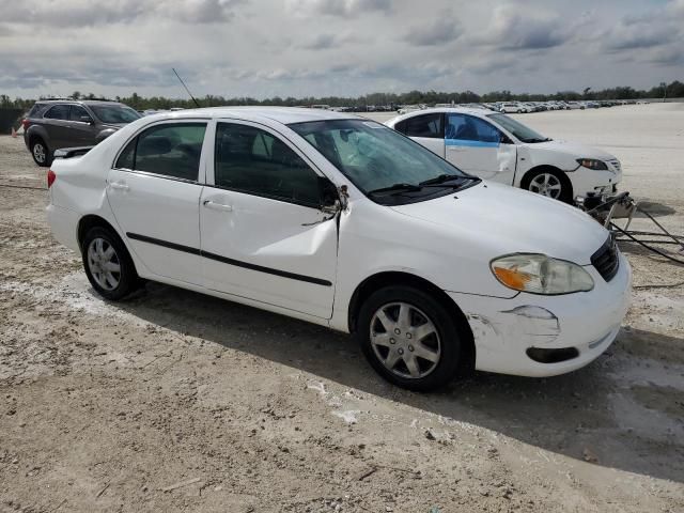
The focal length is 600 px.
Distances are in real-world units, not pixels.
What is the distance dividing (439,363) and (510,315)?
521 millimetres

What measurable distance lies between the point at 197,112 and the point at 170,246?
1037 millimetres

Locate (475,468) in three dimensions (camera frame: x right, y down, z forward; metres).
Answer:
(0.66, 1.06, 2.97)

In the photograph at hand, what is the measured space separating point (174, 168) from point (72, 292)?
183 cm

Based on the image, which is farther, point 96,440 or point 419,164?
point 419,164

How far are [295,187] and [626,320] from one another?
2.86m

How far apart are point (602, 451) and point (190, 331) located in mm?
2968

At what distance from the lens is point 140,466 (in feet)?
9.80

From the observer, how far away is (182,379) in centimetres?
387

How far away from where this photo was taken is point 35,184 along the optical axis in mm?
12055

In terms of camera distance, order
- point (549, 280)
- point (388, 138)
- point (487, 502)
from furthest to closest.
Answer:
point (388, 138), point (549, 280), point (487, 502)

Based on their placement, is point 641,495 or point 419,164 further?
point 419,164

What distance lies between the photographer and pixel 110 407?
3541 millimetres

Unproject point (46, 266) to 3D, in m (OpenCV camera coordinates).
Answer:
(-3.10, 0.11, 6.26)

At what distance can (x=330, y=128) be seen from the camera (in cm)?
427

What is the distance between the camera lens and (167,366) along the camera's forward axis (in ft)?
13.3

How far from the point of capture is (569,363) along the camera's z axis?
3287mm

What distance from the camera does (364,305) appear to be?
3645 millimetres

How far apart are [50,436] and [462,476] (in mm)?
2211

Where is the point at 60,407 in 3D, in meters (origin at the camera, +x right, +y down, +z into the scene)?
(-1.67, 0.90, 3.55)

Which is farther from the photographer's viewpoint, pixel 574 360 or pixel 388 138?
pixel 388 138

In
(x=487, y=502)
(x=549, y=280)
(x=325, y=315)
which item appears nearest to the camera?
(x=487, y=502)

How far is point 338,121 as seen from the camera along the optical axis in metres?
4.45
